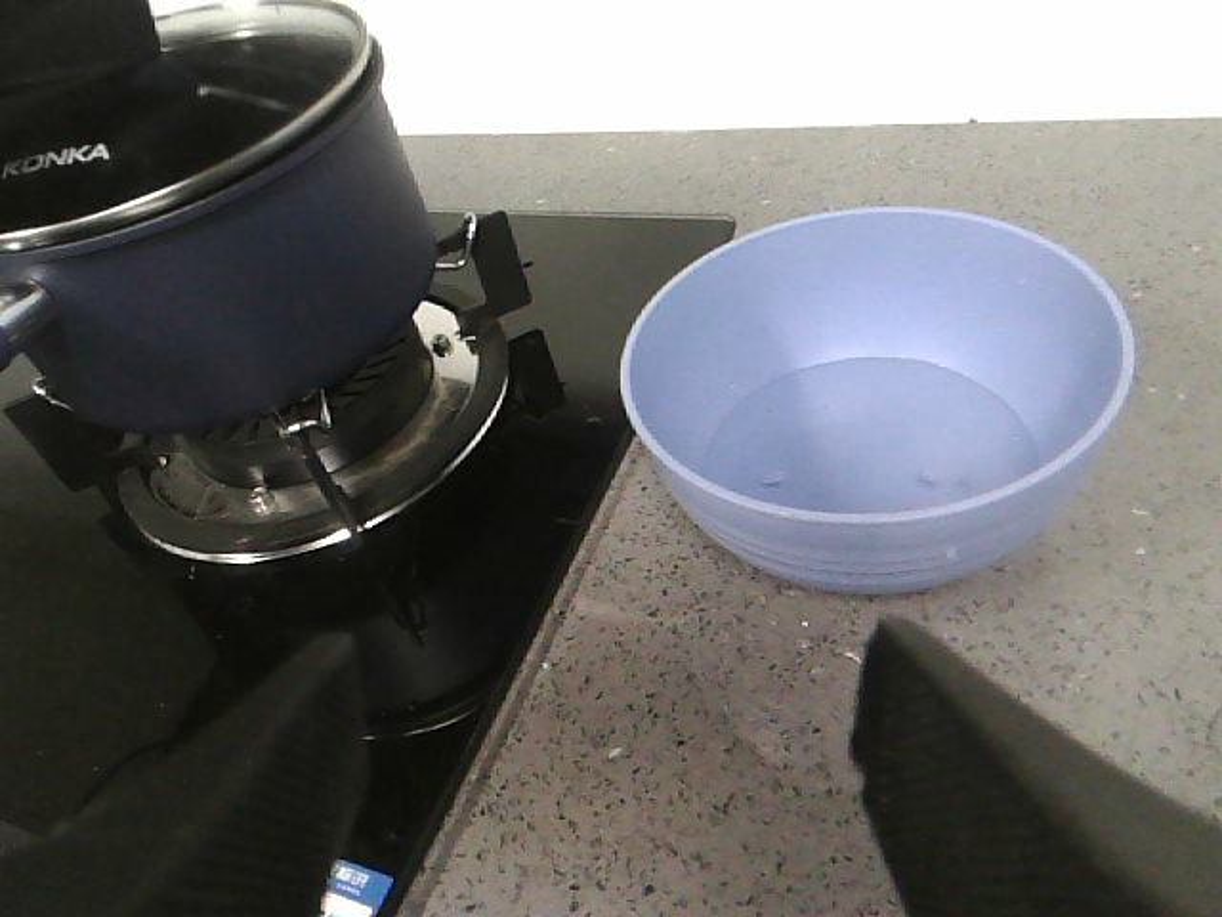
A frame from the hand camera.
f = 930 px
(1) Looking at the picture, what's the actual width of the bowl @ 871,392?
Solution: 0.136 metres
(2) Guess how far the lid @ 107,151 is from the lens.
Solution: 0.288 metres
